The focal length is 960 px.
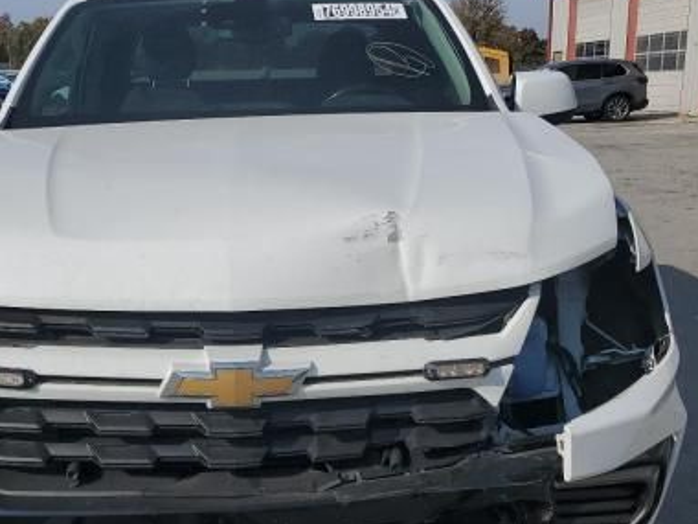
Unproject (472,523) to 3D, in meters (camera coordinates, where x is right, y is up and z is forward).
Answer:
(0.26, -0.54, 2.00)

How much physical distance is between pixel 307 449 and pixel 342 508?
0.45 ft

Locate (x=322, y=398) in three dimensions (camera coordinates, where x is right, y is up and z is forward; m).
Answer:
(-0.05, -0.27, 1.93)

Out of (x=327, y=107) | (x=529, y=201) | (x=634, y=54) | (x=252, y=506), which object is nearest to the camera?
(x=252, y=506)

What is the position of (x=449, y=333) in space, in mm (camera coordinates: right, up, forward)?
(205, -148, 2001)

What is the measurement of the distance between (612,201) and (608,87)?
25.8 meters

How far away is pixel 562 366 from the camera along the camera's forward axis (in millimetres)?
2072

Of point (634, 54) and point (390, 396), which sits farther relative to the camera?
point (634, 54)

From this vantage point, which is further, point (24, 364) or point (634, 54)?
point (634, 54)

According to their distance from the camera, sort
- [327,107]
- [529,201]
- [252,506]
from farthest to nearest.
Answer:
[327,107], [529,201], [252,506]

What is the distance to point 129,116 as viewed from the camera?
3238mm

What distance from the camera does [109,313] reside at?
75.3 inches

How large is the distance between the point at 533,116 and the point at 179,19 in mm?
1387

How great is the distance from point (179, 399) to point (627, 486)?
100 centimetres

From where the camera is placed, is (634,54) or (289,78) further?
(634,54)

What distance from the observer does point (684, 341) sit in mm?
5600

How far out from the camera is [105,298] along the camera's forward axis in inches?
74.8

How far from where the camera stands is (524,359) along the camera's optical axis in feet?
6.69

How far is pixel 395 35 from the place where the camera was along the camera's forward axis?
3723 millimetres

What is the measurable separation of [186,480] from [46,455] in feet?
0.95

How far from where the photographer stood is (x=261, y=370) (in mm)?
1894

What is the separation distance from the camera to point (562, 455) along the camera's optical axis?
1.99 meters

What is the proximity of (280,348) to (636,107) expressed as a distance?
27.1 metres
